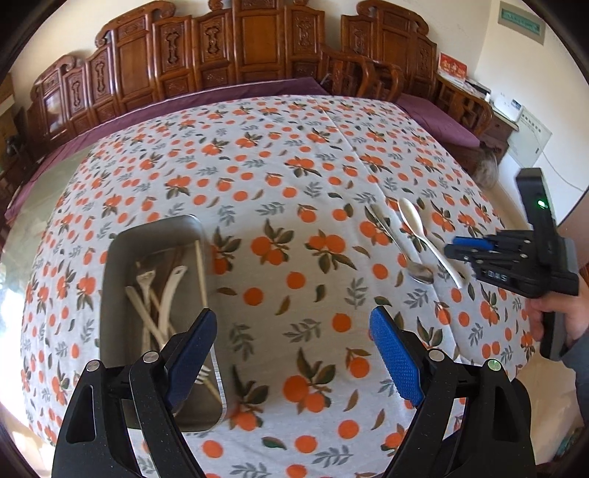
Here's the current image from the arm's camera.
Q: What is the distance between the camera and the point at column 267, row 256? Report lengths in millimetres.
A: I'd say 264 millimetres.
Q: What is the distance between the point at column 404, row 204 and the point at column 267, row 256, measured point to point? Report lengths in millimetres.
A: Estimated: 210 millimetres.
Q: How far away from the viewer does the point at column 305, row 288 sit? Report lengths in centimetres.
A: 24.5 centimetres from the camera.
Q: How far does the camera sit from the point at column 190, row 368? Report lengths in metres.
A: About 0.081 metres.
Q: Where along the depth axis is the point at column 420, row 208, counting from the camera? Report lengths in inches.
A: I'd say 12.8 inches.
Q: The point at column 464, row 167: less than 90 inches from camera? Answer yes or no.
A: yes
